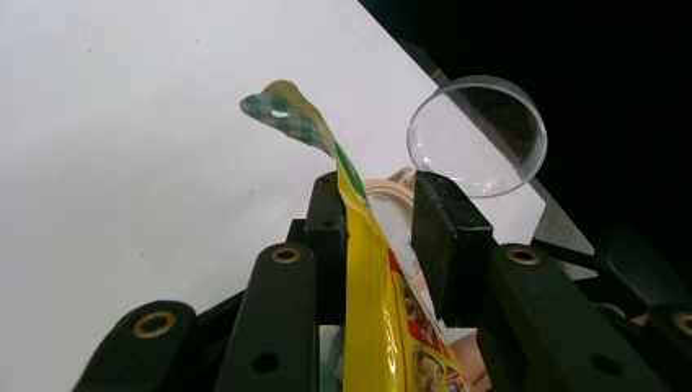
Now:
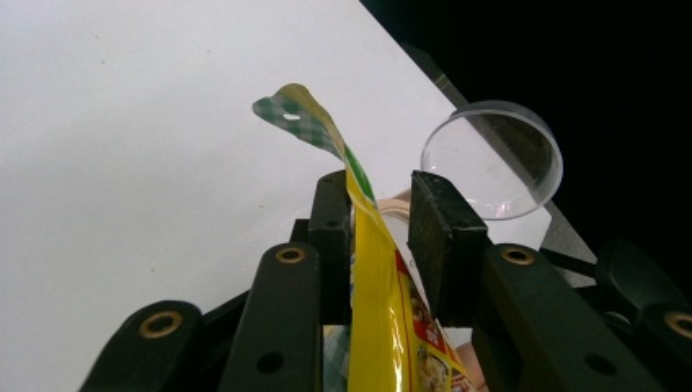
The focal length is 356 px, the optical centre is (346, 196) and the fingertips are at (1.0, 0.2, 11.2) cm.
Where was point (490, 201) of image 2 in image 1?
[477, 180]
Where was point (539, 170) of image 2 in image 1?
[524, 147]
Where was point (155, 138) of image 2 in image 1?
[144, 126]
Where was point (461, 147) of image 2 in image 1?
[446, 125]
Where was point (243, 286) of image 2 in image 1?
[235, 271]
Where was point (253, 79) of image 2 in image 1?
[241, 67]
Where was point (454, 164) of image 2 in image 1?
[440, 142]
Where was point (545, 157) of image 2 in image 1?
[530, 132]
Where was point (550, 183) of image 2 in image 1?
[535, 159]
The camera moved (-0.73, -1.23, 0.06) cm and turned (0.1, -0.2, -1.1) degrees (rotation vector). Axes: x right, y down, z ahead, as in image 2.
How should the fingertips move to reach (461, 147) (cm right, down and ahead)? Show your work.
In image 1: (446, 125)
Lens distortion: small
Corrected for the turn = (446, 125) rotated by (-0.1, 0.2, 1.1) degrees = (449, 128)
Parallax in y = 128 − 147 = -19 px
Pixels from centre = 128 − 196 = -68 px
Depth = (focal length × move down − pixels from centre × move ahead) ÷ parallax = (356 × (-1.23) − (-68) × 0.06) ÷ (-19) = (-437.88 − (-4.08)) ÷ (-19) = -433.8 ÷ (-19) = 22.8 cm
Right of the camera = (x − centre x) × depth ÷ focal length = (461 − 346) × 22.8 ÷ 356 = 7.4 cm
Down from the camera = (y − centre y) × depth ÷ focal length = (147 − 196) × 22.8 ÷ 356 = -3.1 cm
From the fingertips = (right, down, depth) − fingertips = (7.4, -3.1, 22.8) − (1.0, 0.2, 11.2) = (6.4, -3.3, 11.6) cm
Between the fingers? no
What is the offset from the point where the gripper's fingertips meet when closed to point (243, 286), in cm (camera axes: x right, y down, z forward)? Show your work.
In image 1: (235, 271)
Lens distortion: small
Corrected for the turn = (235, 271) rotated by (-0.1, 0.2, 1.1) degrees = (235, 269)
Parallax in y = 269 − 286 = -17 px
Pixels from centre = 269 − 196 = 73 px
Depth = (focal length × move down − pixels from centre × move ahead) ÷ parallax = (356 × (-1.23) − 73 × 0.06) ÷ (-17) = (-437.88 − 4.38) ÷ (-17) = -442.26 ÷ (-17) = 26.0 cm
Right of the camera = (x − centre x) × depth ÷ focal length = (243 − 346) × 26.0 ÷ 356 = -7.5 cm
Down from the camera = (y − centre y) × depth ÷ focal length = (286 − 196) × 26.0 ÷ 356 = 6.6 cm
From the fingertips = (right, down, depth) − fingertips = (-7.5, 6.6, 26.0) − (1.0, 0.2, 11.2) = (-8.5, 6.4, 14.8) cm
Between the fingers? no
